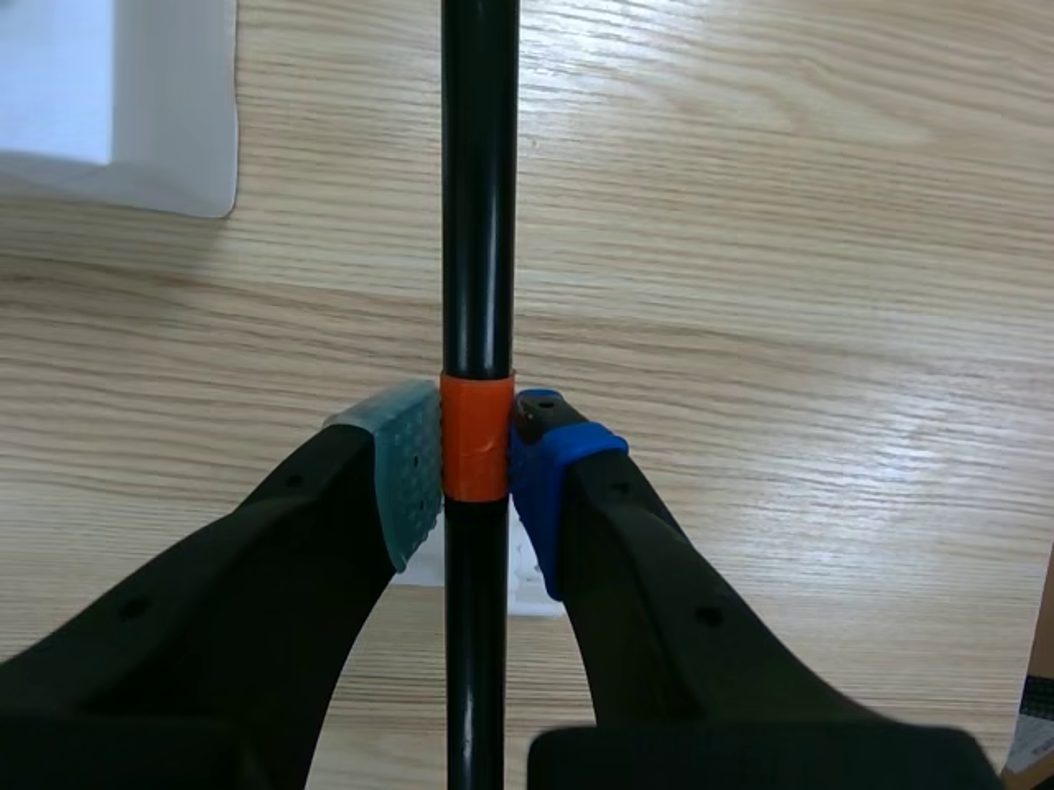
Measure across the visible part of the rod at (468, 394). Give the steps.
Physical size: about 1.3 cm
Opposite edges: (440, 394), (512, 395)
Size in the image = sqrt((512 - 440)^2 + (395 - 394)^2) = 72 px
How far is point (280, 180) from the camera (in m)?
0.224
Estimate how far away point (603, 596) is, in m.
0.083
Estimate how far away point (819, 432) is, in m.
0.258
